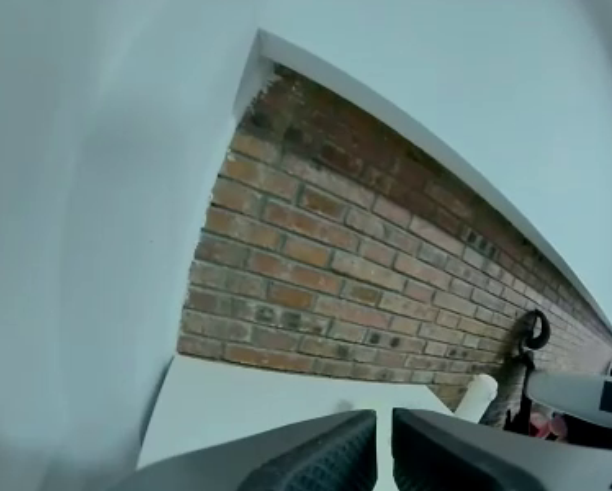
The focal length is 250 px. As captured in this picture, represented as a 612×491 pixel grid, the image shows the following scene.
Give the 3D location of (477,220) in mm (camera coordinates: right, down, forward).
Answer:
(575, -110, 722)

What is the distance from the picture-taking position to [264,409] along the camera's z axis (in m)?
0.50

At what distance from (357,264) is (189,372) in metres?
0.50

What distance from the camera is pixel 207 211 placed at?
57.0 centimetres

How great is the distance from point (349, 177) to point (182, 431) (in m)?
0.66

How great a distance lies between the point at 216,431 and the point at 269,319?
285mm

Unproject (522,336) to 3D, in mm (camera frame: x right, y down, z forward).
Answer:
(1070, 433, 865)

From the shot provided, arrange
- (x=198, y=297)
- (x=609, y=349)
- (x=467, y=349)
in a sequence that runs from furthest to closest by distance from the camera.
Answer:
(x=609, y=349), (x=467, y=349), (x=198, y=297)

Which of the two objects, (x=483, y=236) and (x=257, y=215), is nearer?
(x=257, y=215)

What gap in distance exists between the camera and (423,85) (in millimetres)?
443

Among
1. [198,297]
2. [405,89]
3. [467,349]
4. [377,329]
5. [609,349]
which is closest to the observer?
[405,89]

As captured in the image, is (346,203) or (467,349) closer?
(346,203)

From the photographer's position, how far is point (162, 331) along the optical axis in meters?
0.50

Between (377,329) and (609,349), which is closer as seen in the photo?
(377,329)

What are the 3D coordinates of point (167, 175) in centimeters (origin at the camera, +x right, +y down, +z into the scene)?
(-20.7, -10.5, 37.2)

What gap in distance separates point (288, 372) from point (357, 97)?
70.5cm

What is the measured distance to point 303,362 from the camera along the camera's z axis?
0.66m

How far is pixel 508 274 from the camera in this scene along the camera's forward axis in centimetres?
79.4

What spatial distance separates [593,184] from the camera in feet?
1.94

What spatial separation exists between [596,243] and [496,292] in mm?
697

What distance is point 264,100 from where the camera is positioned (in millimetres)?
560

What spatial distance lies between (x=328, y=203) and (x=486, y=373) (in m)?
1.08

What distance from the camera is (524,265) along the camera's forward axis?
812 millimetres
